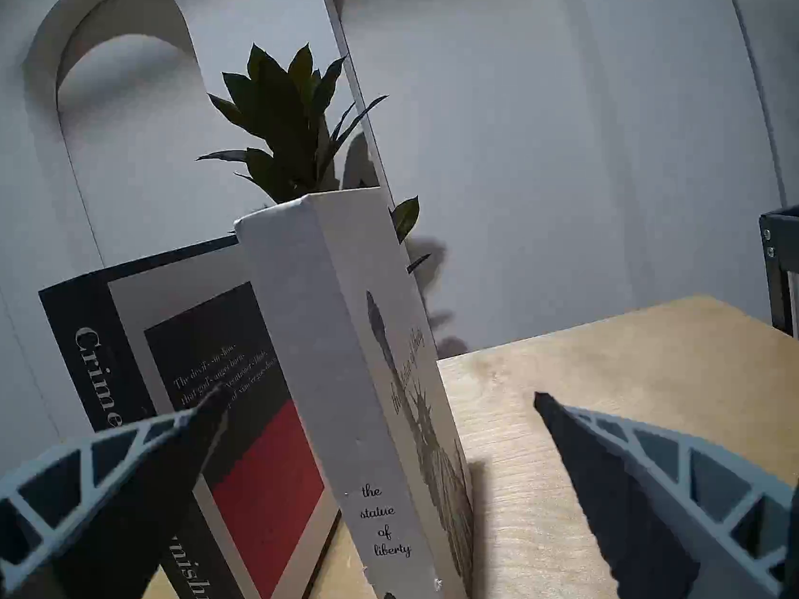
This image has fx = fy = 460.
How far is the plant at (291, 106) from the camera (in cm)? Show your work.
Actual size ≈ 36.4 cm
Endpoints: (252, 181), (313, 66)
Apparent size = √((313 − 252)² + (181 − 66)²) = 130 px
Depth = focal length × actual size ÷ apparent size = 460 × 36.4 ÷ 130 = 128.8 cm
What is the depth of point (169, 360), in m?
0.257
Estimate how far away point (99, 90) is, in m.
1.797
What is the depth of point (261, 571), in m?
0.281
